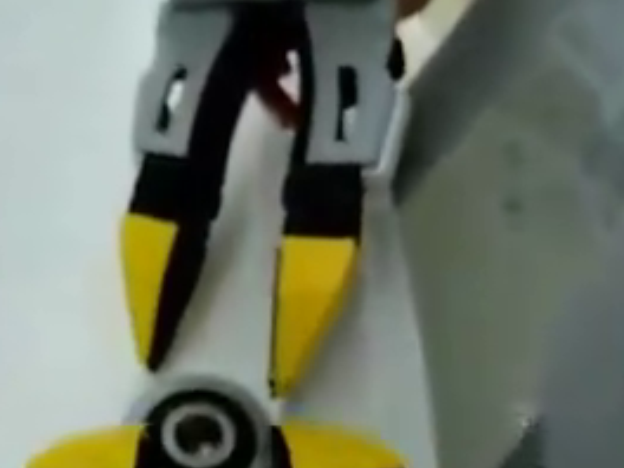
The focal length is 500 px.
Input: What is the distance between the camera and the metal wheel @ (209, 440)?
1: 0.6 in
2: 5.1 in
3: 2.5 in
4: 1.2 in
Output: 2
Input: Which sits in front relative to the camera, the point at (424, 74) or the point at (525, 329)?
1: the point at (424, 74)
2: the point at (525, 329)
Output: 2
Input: Where along the depth axis is the point at (60, 88), counting from the camera?
1: 15.1 in
2: 10.0 in
Output: 2
